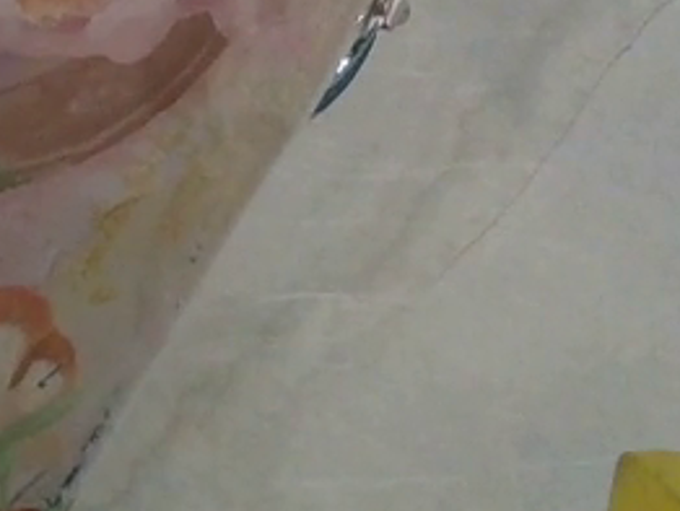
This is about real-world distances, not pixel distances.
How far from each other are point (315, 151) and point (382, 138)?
0.01 m

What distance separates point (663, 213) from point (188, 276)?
0.453ft

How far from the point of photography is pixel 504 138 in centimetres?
20.4

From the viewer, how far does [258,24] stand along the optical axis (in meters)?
0.10

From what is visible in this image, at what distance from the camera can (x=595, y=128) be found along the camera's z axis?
0.21m

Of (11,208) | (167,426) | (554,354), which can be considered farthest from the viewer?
(554,354)

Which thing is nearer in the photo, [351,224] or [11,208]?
[11,208]

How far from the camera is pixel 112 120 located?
0.326 feet

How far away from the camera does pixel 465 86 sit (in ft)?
0.66

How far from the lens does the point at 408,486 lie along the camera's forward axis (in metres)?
0.20

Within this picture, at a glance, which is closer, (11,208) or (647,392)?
(11,208)

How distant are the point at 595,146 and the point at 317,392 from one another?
0.07 m

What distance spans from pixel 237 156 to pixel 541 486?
0.418 feet

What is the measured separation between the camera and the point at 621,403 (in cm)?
21.2

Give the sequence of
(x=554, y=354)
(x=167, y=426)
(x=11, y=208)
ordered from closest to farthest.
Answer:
(x=11, y=208) → (x=167, y=426) → (x=554, y=354)

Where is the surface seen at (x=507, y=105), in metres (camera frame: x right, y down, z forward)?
(0.033, -0.030, 0.204)

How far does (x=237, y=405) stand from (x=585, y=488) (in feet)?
0.23

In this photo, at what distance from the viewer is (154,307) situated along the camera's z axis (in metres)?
0.10

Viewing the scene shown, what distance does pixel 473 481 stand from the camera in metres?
0.20

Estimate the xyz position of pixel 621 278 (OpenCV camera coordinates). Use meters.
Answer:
(0.056, 0.004, 0.211)

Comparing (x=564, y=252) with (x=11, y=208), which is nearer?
(x=11, y=208)

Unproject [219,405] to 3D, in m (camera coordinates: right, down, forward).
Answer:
(-0.022, 0.027, 0.190)

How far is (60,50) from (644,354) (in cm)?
15.0
